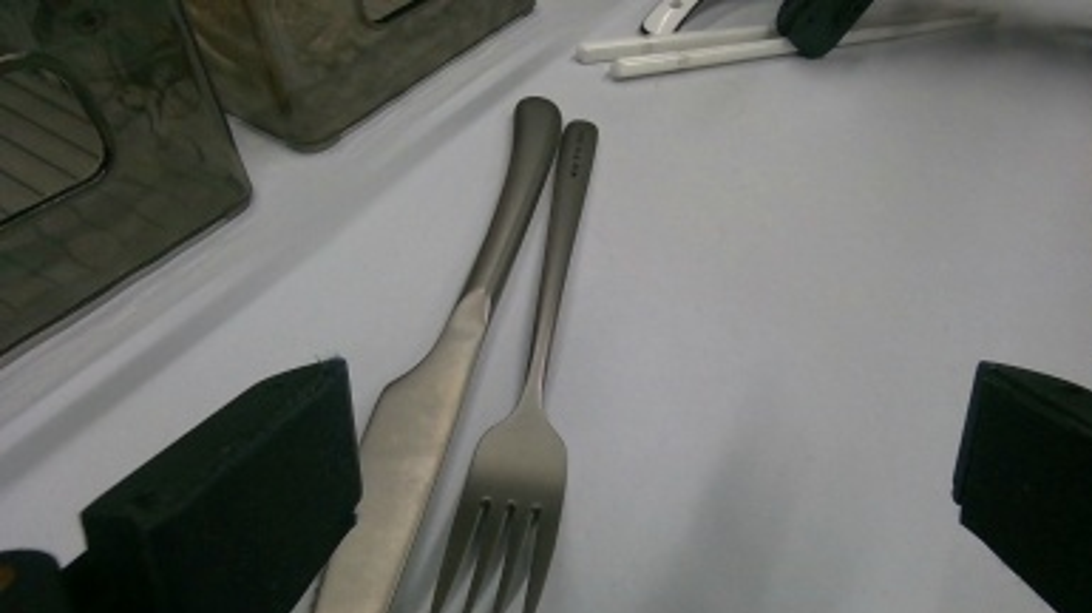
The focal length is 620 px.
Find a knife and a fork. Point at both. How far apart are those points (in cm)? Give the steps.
Knife: pixel (407, 435), depth ~ 15.2 cm
Fork: pixel (511, 498), depth ~ 14.6 cm
Difference in the image plane ~ 3.0 cm
Depth difference = 15.2 - 14.6 = 0.6 cm
Distance = sqrt(difference in the image plane**2 + depth difference**2) = sqrt(3.0**2 + 0.6**2) = 3.1 cm
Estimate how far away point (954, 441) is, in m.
0.17
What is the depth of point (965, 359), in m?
0.19
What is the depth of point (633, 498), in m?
0.15
